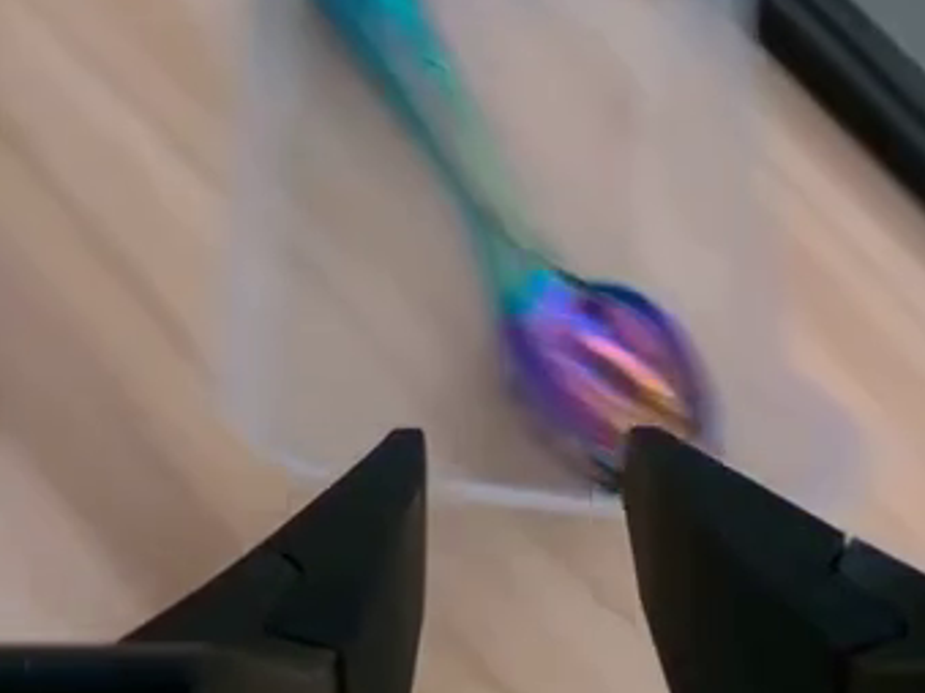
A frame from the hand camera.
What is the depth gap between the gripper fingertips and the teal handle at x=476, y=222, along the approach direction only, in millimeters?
174
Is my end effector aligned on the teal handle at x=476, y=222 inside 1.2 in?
yes
